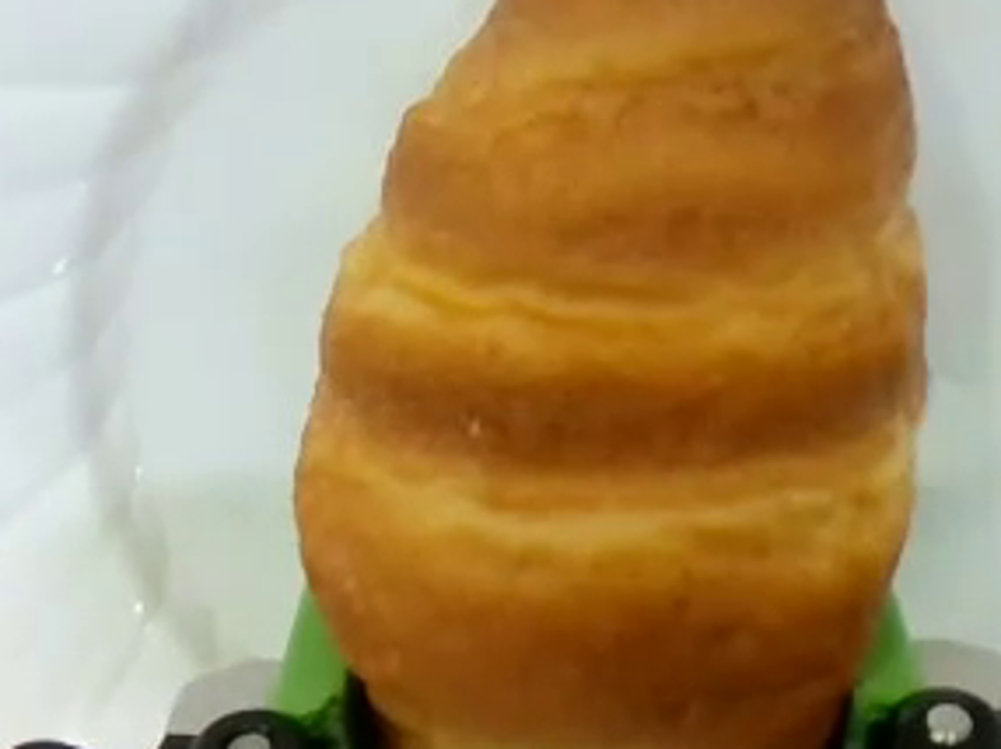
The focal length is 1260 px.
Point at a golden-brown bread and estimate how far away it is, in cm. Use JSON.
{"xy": [600, 484], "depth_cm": 10.1}
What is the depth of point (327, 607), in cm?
11.3
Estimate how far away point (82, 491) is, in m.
0.152
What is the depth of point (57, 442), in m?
0.150
